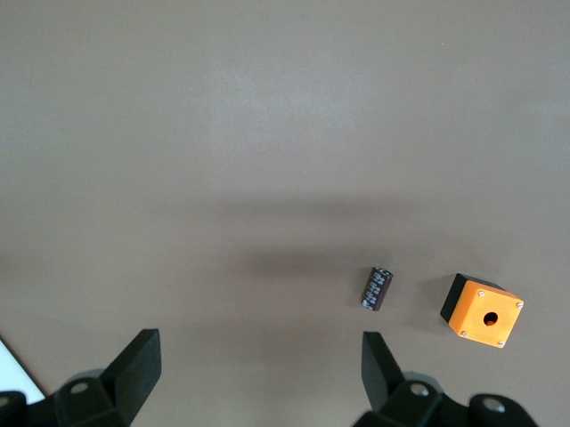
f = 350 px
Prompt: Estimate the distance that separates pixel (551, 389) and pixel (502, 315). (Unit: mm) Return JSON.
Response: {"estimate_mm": 226}

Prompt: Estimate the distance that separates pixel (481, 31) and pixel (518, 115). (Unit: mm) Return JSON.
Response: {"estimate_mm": 129}

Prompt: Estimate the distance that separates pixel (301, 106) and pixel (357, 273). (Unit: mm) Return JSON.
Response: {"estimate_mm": 268}

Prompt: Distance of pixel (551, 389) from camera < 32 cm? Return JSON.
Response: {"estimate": false}

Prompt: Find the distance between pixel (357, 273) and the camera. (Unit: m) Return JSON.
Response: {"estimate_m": 0.541}

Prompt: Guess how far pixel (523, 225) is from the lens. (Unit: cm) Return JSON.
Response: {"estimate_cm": 52.2}

